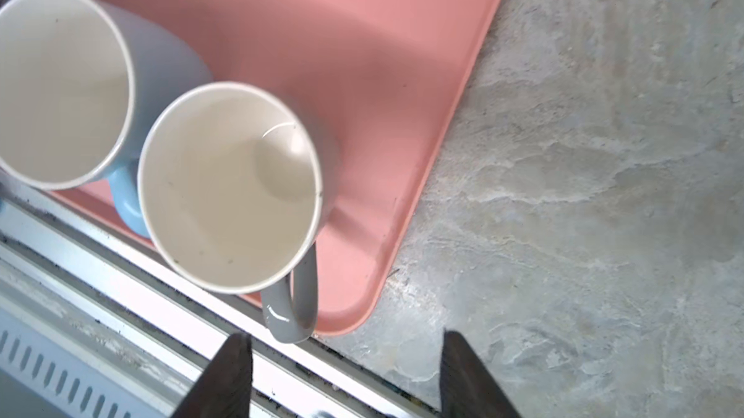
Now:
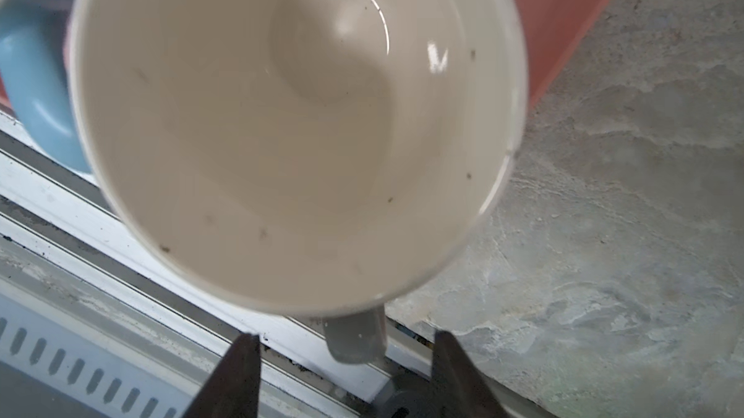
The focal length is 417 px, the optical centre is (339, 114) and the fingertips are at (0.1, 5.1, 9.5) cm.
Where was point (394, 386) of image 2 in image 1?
out of view
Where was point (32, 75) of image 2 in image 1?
[123, 188]
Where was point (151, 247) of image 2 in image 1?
[180, 271]
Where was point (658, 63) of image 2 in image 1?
[512, 147]
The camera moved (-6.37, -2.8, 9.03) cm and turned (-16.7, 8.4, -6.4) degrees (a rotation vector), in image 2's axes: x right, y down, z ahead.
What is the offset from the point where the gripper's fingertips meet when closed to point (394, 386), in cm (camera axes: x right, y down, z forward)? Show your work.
Match in image 1: out of view, so can't triangulate
Depth ≈ 21.5 cm
Right of the camera ≈ 2.9 cm
Down from the camera ≈ 13.1 cm
Offset = (right, down, depth) - fingertips = (2.9, 13.1, 21.5) - (0.1, 5.1, 9.5) = (2.8, 8.0, 12.0) cm
If I closed now, would that point be between the fingertips? no
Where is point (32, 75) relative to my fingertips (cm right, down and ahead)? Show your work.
Match in image 1: (123, 188)
Lens distortion: small, but non-square pixels can throw off triangulation
Depth ≈ 8.4 cm
Right of the camera = (x - centre x) × depth / focal length = (32 - 339) × 8.4 / 417 = -6.2 cm
Down from the camera = (y - centre y) × depth / focal length = (75 - 114) × 8.4 / 417 = -0.8 cm
Offset = (right, down, depth) - fingertips = (-6.2, -0.8, 8.4) - (0.1, 5.1, 9.5) = (-6.3, -5.9, -1.1) cm
If I closed now, would that point be between the fingertips? no
